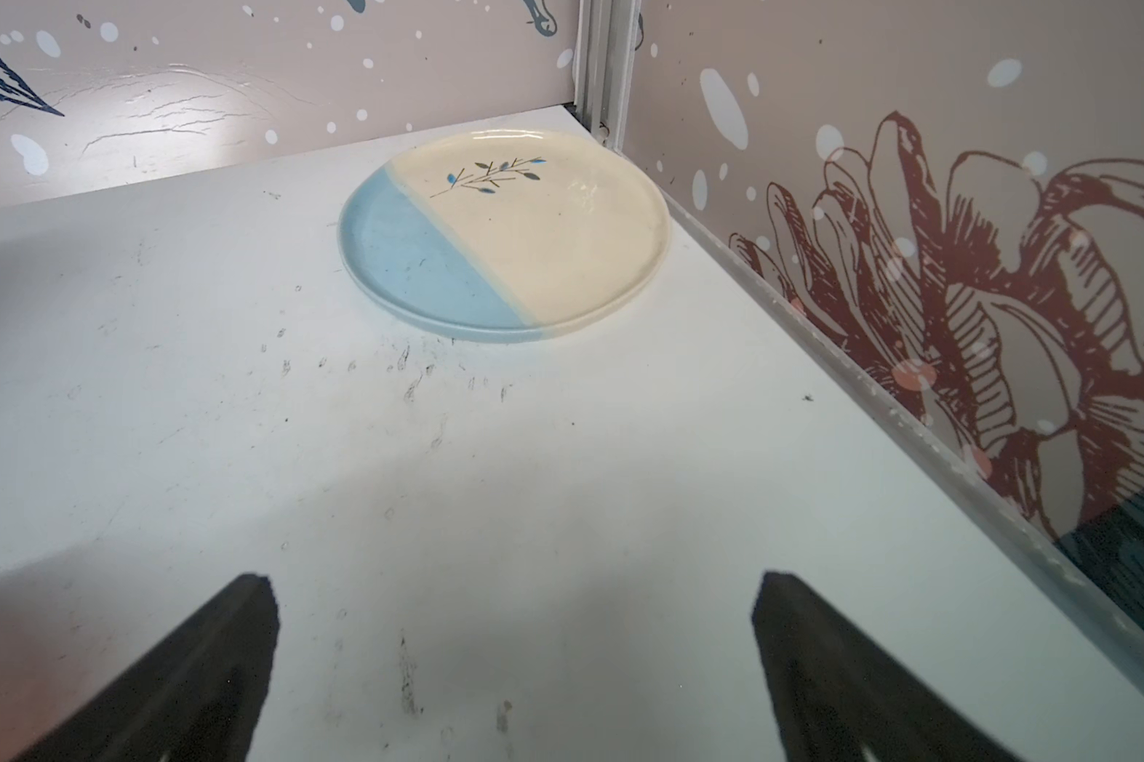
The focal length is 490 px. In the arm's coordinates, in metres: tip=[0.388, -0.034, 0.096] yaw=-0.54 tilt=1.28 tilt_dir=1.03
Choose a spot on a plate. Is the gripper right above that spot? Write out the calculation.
Plate: at (505, 233)
Spot straight below the gripper: (513, 705)
Error right in the image: about -0.007 m
Error up in the image: about 0.224 m
Image right, in the arm's axes = (cos(yaw), sin(yaw)) = (cos(-0.54), sin(-0.54)) = (0.858, -0.514)
Image up, in the arm's axes = (-sin(yaw), cos(yaw)) = (0.514, 0.858)
Move = error right * image right + error up * image up = -0.007 * (0.858, -0.514) + 0.224 * (0.514, 0.858) = (0.109, 0.196) m
Goal = tip + move = (0.388, -0.034) + (0.109, 0.196) = (0.497, 0.162) m
Distance to move = sqrt(0.109^2 + 0.196^2) = 0.224 m
Lined up (within 0.02 m)? 0.224 >= 0.02, so no
